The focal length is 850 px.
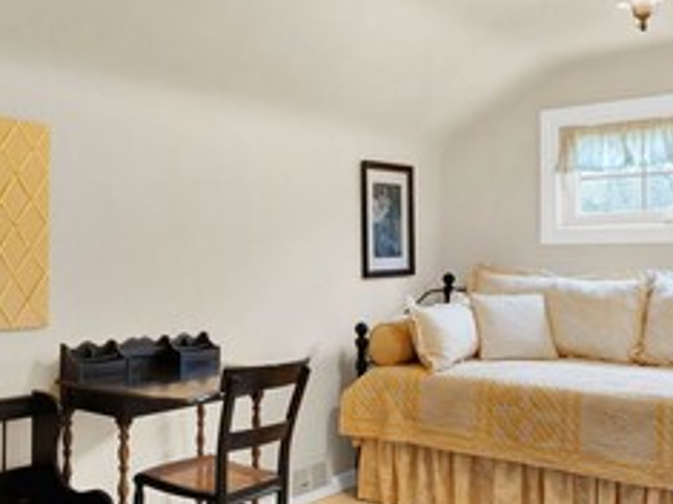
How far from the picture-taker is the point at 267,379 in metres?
2.84

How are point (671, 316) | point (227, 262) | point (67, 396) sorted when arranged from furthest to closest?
point (671, 316) > point (227, 262) > point (67, 396)

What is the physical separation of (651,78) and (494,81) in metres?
0.79

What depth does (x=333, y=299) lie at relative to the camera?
4.52 m

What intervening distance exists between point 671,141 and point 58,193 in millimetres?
3371

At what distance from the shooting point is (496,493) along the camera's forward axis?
402 cm

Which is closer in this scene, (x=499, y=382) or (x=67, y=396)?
(x=67, y=396)

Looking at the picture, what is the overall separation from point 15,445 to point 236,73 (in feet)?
5.77

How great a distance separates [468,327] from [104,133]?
222 cm

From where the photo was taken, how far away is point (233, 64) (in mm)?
3530

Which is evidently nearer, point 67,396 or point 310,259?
point 67,396

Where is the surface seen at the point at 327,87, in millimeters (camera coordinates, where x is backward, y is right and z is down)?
(-4110, -71, -768)

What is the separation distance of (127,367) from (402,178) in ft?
7.88

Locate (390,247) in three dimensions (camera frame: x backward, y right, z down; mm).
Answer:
(-4997, 267, -18)

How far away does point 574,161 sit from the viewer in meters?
5.22

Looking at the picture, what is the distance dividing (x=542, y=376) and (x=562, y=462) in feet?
1.40

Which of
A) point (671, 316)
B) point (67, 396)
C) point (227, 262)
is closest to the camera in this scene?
point (67, 396)

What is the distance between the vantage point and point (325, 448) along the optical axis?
445 cm

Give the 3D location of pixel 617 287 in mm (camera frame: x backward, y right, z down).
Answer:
(-4702, 1366, 191)

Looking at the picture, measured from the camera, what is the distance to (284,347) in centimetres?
416

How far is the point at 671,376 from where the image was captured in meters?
4.15

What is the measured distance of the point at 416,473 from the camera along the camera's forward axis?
13.9 ft

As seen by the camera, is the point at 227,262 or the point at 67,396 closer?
the point at 67,396
